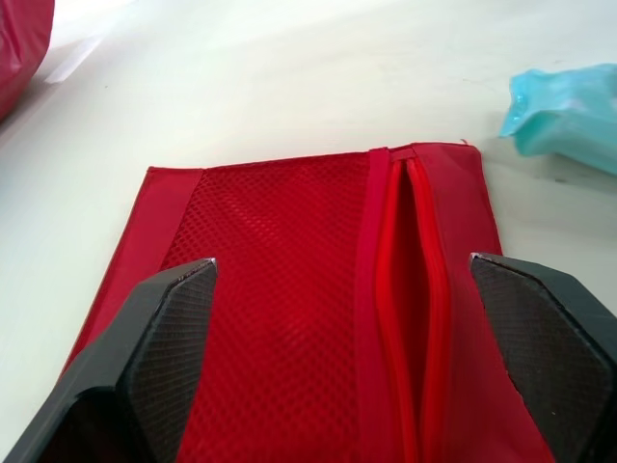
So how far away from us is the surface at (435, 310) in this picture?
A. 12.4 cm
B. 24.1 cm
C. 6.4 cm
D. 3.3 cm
A.
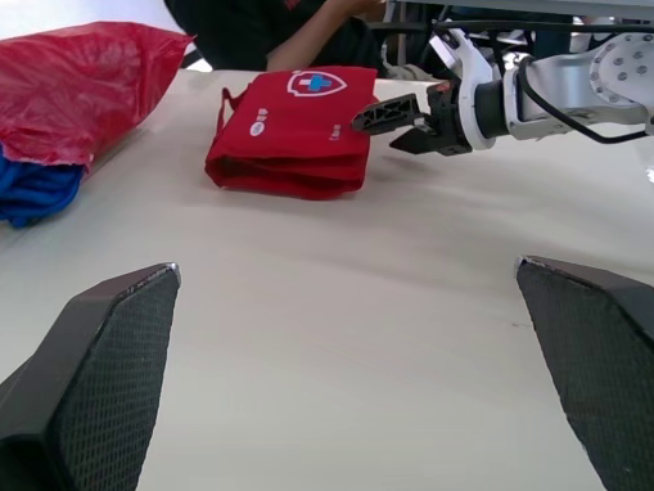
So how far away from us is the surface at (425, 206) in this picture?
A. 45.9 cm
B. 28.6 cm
A.
